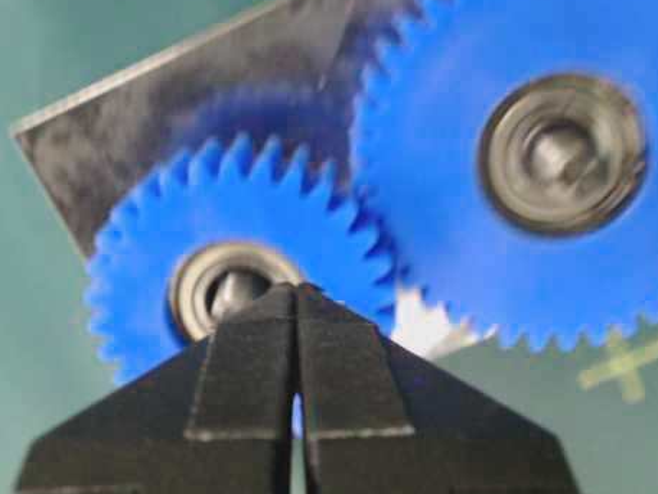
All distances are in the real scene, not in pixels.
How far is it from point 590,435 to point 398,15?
135 mm

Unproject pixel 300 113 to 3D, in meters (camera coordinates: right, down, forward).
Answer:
(-0.007, -0.033, 0.232)

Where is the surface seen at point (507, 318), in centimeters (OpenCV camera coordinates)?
(3.6, 1.5, 19.3)

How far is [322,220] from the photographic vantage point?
173 millimetres

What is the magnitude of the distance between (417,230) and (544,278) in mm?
28

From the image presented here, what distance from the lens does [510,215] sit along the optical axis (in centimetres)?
18.6

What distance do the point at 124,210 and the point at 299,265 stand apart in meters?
0.035

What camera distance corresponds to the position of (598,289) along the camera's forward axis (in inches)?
7.53

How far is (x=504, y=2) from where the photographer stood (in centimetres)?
17.5

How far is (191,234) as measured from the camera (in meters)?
0.175

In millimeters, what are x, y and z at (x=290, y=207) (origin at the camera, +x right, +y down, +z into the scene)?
(-7, -7, 172)

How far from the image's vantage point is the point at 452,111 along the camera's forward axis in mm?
181

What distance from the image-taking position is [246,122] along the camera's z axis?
9.14 inches

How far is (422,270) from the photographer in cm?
18.9

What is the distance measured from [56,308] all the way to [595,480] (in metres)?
0.166

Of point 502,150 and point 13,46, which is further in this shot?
point 13,46

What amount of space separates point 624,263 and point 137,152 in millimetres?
119

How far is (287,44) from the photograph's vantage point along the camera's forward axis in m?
0.227

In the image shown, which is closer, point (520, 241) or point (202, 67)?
point (520, 241)

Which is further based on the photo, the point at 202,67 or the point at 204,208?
the point at 202,67

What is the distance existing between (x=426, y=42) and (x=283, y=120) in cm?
6.2
